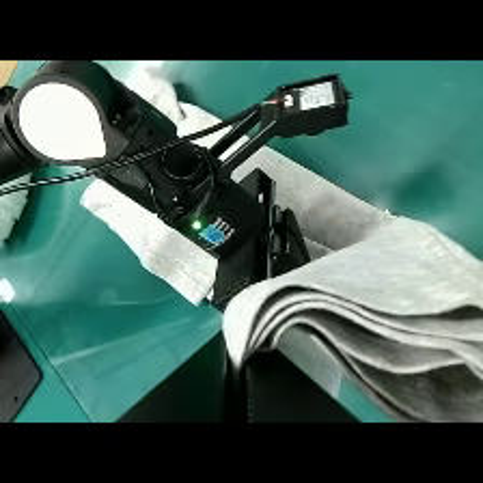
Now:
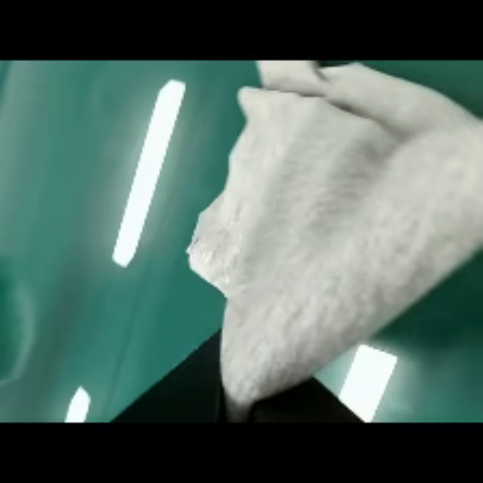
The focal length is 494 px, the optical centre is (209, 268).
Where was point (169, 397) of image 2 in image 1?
on the gripper
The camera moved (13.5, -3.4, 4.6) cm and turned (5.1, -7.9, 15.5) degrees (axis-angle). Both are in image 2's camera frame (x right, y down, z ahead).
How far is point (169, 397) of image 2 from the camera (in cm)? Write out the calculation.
Match in image 1: it moves with the camera, so can't triangulate
Estimated depth ≈ 11.7 cm
